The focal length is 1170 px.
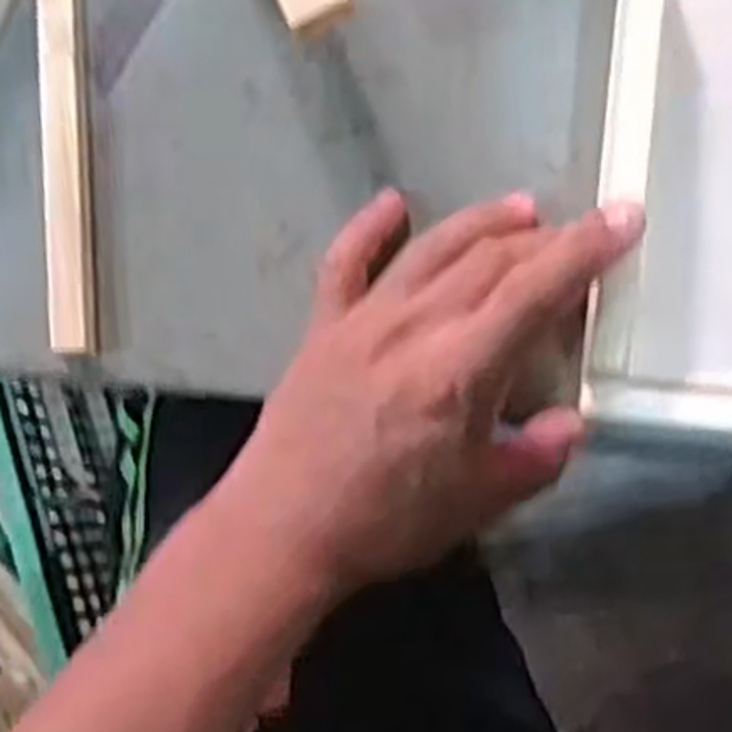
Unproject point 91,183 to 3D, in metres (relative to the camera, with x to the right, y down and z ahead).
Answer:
(-0.111, -0.073, 0.479)

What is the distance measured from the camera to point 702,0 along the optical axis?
45.6 cm

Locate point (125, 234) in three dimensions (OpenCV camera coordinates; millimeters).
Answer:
(-97, -53, 478)

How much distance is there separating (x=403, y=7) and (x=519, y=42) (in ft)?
0.16

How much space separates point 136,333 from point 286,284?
2.47 inches

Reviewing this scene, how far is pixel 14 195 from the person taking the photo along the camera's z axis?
47.9 centimetres

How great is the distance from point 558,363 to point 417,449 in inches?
3.48

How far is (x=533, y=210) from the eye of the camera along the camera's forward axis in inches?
17.75

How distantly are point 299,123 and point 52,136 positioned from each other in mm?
99

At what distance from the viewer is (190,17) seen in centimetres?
49.0

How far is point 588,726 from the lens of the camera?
874 millimetres

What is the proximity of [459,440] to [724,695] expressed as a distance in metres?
0.59

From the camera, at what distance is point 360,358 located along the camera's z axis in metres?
0.41

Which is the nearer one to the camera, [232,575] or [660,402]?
[232,575]

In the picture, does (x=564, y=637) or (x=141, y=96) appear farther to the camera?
(x=564, y=637)

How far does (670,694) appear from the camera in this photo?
878mm

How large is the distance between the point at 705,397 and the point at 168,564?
0.21m

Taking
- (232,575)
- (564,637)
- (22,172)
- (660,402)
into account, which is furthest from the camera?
(564,637)

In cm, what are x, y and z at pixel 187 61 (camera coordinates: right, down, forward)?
(-7.3, -12.5, 48.8)

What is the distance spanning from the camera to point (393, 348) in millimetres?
401

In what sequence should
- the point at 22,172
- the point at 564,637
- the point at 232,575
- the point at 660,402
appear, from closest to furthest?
the point at 232,575
the point at 660,402
the point at 22,172
the point at 564,637

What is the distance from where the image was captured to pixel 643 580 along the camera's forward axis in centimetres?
89.2
